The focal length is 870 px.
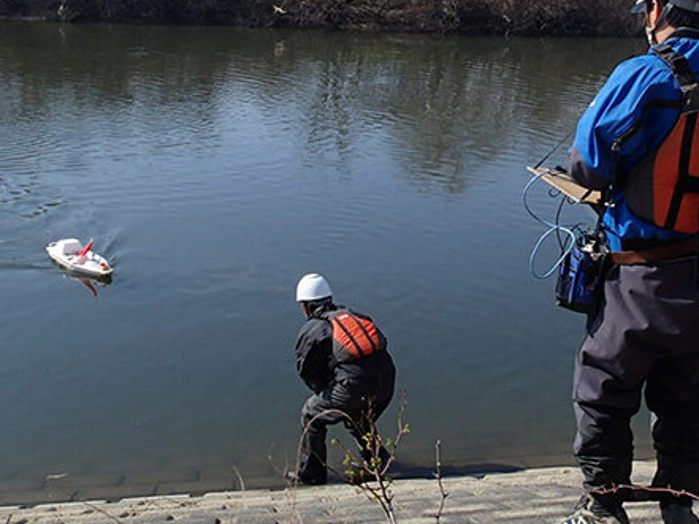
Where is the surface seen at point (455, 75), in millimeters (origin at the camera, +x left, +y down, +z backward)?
(-3302, -5814, -26654)

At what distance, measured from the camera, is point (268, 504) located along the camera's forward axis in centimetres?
532

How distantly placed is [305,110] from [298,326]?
1247 cm

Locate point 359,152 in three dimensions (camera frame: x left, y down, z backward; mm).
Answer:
(-189, -2068, -16397)

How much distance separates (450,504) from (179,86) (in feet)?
66.7

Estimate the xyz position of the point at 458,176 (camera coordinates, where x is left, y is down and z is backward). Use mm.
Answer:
(-1869, -1462, -14692)

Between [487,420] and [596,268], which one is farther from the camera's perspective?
[487,420]

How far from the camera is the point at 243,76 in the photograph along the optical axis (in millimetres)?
25316

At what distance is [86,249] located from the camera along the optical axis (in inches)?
404

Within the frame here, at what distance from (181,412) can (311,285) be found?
172 centimetres

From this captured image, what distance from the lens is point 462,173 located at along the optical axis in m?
14.9

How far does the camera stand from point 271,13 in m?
39.1

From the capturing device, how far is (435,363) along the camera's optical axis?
319 inches

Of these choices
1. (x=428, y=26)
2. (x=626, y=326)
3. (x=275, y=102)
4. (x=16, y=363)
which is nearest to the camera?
(x=626, y=326)

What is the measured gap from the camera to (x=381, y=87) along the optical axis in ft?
78.9

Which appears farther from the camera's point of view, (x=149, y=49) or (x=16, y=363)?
(x=149, y=49)

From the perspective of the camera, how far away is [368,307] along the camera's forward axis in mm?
9269

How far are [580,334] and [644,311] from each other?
18.9ft

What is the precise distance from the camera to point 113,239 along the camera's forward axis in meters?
11.5

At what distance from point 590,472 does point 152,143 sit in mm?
14471

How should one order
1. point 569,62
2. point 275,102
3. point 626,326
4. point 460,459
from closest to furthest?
point 626,326, point 460,459, point 275,102, point 569,62

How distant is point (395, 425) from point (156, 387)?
7.13 feet

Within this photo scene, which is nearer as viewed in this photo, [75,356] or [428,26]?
[75,356]
